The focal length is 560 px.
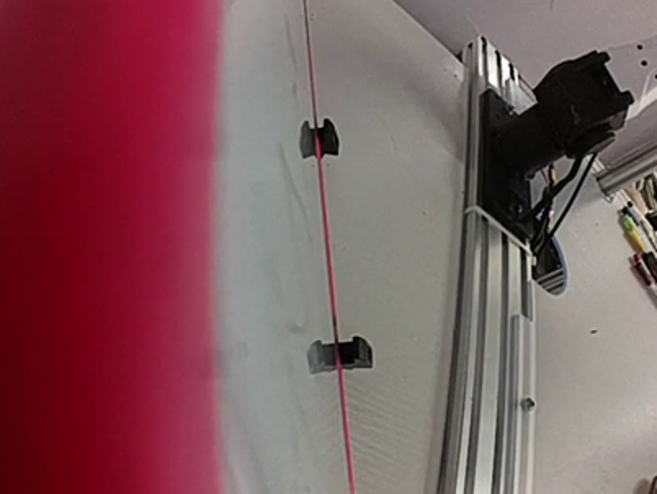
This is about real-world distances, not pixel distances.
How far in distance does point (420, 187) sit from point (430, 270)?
8.2 cm

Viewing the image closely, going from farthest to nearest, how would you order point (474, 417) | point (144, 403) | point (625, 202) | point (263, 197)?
point (625, 202) → point (474, 417) → point (263, 197) → point (144, 403)

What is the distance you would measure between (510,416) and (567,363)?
0.131 metres

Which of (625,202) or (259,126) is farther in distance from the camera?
(625,202)

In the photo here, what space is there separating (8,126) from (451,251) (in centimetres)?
34.9

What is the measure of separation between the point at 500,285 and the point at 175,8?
0.343 meters

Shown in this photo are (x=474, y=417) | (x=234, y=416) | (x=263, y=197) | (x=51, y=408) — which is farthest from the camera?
(x=474, y=417)

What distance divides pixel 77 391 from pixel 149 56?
0.195m

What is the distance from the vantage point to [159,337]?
0.823 feet

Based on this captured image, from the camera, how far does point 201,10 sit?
0.355 m

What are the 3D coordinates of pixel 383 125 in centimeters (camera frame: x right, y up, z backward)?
(4.8, 10.7, -48.0)

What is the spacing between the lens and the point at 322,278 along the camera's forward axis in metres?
0.355

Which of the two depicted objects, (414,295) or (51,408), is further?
(414,295)

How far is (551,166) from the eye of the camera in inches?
23.87

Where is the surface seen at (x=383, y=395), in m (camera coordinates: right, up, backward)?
(0.035, -0.095, -0.348)

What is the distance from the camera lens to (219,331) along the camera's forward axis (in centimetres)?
27.8

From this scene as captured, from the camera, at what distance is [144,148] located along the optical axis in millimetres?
282

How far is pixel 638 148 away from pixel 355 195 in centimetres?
55.7

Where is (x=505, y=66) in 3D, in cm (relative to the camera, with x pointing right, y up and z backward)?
(23.2, 23.9, -68.3)

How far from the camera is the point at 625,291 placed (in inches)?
26.51

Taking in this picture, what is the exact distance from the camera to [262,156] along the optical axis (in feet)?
1.159

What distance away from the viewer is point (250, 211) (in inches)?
12.84

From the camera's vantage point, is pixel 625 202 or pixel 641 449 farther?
pixel 625 202
